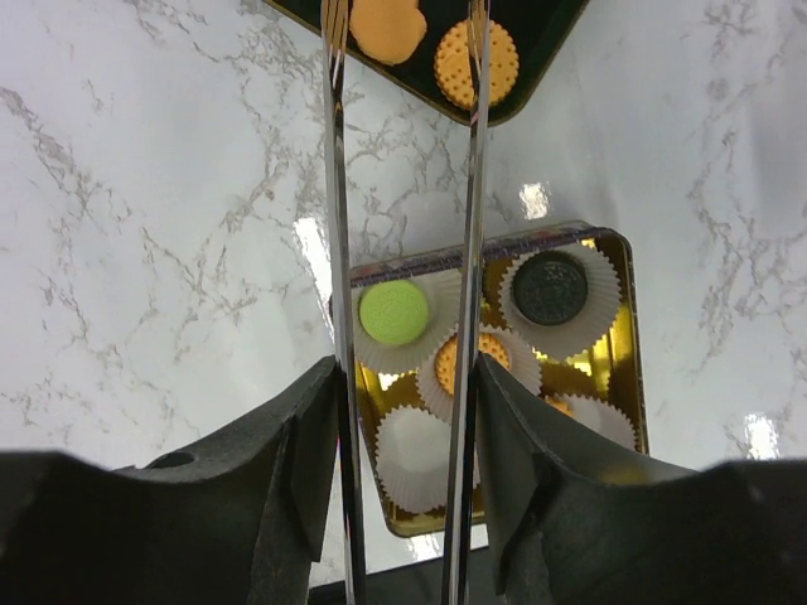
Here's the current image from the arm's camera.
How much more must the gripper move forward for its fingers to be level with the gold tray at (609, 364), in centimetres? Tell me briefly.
Close to 9.1 centimeters.
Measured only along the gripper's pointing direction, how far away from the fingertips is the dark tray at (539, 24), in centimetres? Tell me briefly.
22.5 centimeters.
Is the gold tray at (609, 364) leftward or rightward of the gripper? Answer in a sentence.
It's right for the gold tray at (609, 364).
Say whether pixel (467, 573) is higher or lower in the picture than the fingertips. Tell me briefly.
Pixel (467, 573) is lower in the picture.
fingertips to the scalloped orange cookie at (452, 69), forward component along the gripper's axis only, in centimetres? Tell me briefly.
20.0 centimeters.
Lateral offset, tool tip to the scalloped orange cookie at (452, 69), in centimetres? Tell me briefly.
2.6 centimeters right, roughly.
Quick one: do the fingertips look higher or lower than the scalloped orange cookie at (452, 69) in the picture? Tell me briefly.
The fingertips are lower in the picture.
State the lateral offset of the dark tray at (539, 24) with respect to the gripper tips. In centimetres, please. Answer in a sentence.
I'd say 7.7 centimeters right.
